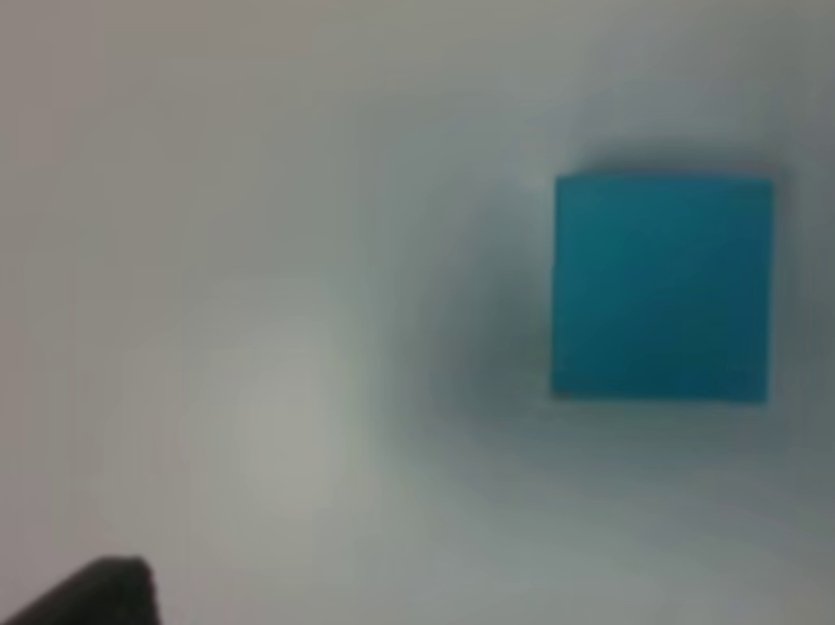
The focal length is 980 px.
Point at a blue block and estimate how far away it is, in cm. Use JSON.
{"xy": [661, 270], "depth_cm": 16.8}
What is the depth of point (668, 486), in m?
0.207
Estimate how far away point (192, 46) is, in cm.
20.6
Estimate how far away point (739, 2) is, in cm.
19.9
